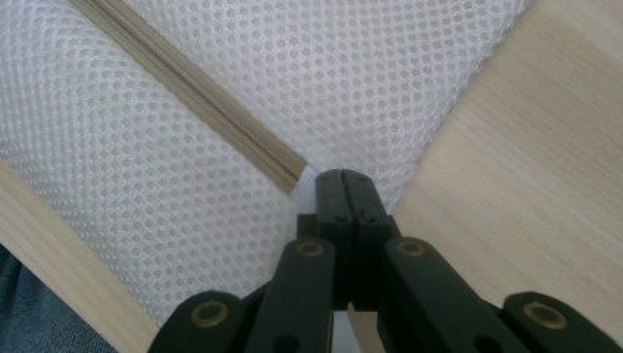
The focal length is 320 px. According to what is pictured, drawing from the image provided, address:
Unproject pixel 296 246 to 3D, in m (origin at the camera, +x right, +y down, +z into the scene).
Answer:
(-0.003, 0.015, 0.067)

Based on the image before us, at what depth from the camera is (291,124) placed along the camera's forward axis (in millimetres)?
96

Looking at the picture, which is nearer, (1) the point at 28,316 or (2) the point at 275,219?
(2) the point at 275,219

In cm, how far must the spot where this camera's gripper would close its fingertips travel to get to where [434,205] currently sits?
3.6

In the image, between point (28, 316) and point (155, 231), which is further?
point (28, 316)

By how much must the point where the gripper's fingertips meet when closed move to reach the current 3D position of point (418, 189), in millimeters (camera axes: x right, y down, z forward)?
(24, -3, -13)

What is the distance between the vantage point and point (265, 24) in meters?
0.100

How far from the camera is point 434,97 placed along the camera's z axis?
94 millimetres

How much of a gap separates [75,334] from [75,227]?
7.8 centimetres

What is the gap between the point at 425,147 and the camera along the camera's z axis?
0.097 meters

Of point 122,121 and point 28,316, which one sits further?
point 28,316

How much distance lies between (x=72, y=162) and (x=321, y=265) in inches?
3.59

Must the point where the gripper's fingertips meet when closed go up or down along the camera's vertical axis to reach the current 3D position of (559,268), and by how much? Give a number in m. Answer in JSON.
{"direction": "down", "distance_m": 0.026}

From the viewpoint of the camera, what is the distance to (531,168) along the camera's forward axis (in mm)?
115

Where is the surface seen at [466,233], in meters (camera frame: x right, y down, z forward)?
(0.057, 0.021, 0.116)

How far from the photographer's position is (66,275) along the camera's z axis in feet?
0.408

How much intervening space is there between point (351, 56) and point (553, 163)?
0.082 m

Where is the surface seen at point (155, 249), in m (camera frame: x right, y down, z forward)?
(-0.048, 0.022, 0.097)

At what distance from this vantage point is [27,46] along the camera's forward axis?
0.347 feet

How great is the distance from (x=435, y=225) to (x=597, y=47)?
0.281ft

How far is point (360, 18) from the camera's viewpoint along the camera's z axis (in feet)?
0.327

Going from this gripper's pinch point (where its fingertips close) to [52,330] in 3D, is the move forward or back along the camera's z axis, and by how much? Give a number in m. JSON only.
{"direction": "forward", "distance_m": 0.035}

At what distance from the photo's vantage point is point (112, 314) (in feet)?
0.404

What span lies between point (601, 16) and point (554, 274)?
0.093 meters
